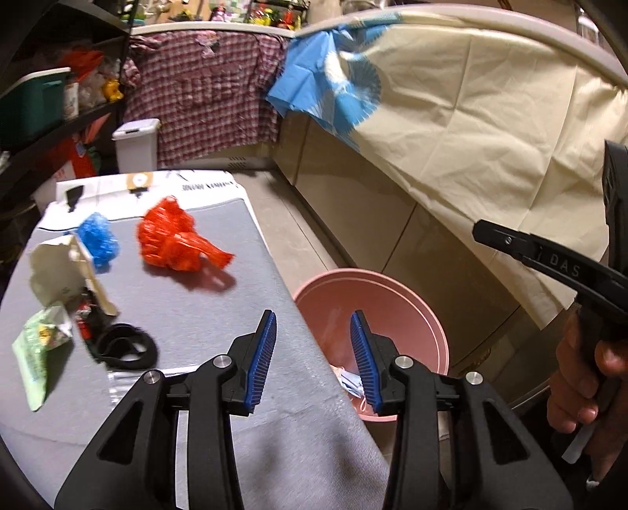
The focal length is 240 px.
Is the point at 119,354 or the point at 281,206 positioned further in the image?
the point at 281,206

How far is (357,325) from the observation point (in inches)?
4.19

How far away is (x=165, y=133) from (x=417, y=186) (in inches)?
43.68

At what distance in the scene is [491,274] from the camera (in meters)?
0.330

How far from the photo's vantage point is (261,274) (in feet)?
0.929

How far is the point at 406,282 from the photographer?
20.64 inches

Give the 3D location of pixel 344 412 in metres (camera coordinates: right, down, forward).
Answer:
(0.026, 0.133, 0.172)

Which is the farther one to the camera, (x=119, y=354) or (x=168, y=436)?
(x=119, y=354)

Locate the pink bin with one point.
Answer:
(377, 306)

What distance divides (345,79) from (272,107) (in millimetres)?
608

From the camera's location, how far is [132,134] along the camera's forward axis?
2.092ft

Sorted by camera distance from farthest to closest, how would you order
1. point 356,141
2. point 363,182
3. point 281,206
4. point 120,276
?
point 281,206, point 363,182, point 356,141, point 120,276

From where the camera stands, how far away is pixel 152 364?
17.0cm

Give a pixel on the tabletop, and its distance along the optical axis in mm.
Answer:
(204, 298), 246 mm

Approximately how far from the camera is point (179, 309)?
0.227m

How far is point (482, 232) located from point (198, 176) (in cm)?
48.0

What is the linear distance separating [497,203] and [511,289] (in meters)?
0.124

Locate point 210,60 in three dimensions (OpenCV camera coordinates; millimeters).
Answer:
(-469, -881, 744)

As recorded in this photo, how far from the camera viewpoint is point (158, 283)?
0.243 meters
